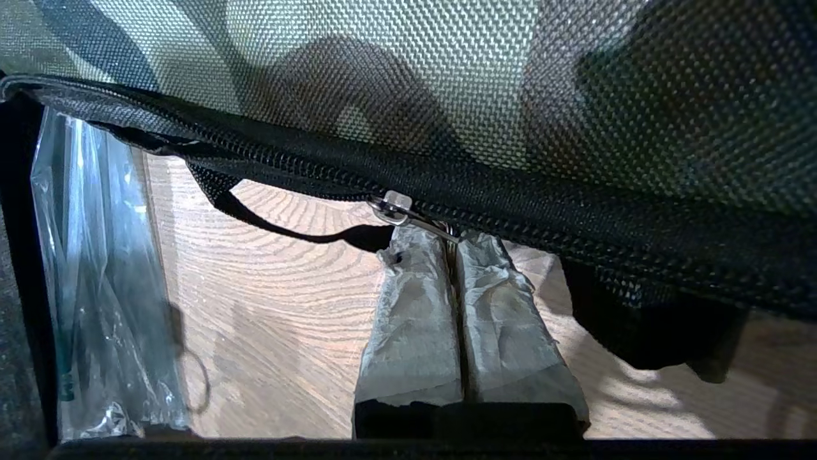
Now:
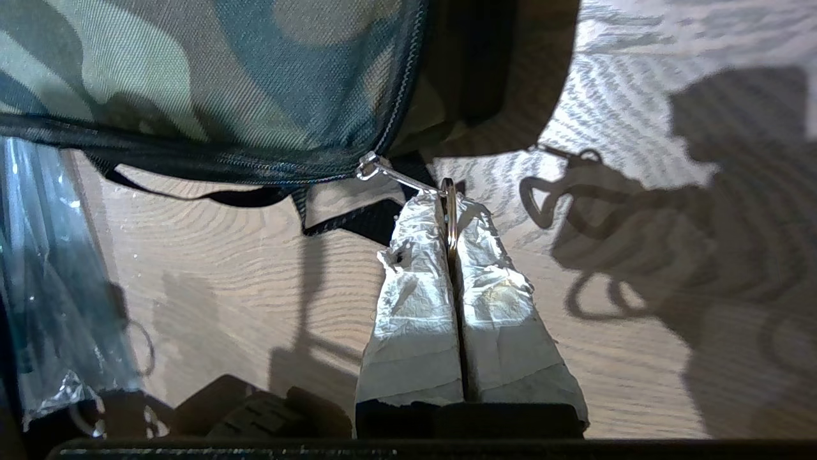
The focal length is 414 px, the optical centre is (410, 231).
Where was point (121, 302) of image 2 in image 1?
[179, 327]
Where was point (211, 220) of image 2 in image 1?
[307, 251]
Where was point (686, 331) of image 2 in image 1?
out of view
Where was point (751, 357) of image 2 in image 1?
out of view
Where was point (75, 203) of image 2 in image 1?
[141, 208]
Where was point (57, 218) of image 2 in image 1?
[120, 224]
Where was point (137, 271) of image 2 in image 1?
[202, 296]
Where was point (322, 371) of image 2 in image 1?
out of view
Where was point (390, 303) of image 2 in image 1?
on the gripper
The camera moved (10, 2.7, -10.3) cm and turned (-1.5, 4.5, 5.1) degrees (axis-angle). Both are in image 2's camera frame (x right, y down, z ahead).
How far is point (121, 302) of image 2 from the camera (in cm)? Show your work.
Match in image 1: (179, 327)
Lens distortion: small
Corrected for the turn = (179, 327) rotated by (1.5, -4.5, -5.1) degrees = (146, 342)
Disparity in y = 342 - 302 = 40 px
Pixels from centre = 342 - 231 = 111 px
Depth = (focal length * move down - pixels from centre * move ahead) / disparity = (414 * 2.7 - 111 * (-10.3)) / 40 = (1117.8 - (-1143.3)) / 40 = 2261.1 / 40 = 56.5 cm
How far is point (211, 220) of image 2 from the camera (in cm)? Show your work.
Match in image 1: (307, 251)
Lens distortion: small
Corrected for the turn = (307, 251) rotated by (1.5, -4.5, -5.1) degrees = (274, 251)
Disparity in x = 274 - 211 = 63 px
Pixels from centre = 274 - 410 = -136 px
Depth = (focal length * move right - pixels from centre * move ahead) / disparity = (414 * 10 - (-136) * (-10.3)) / 63 = (4140 - 1400.8) / 63 = 2739.2 / 63 = 43.5 cm
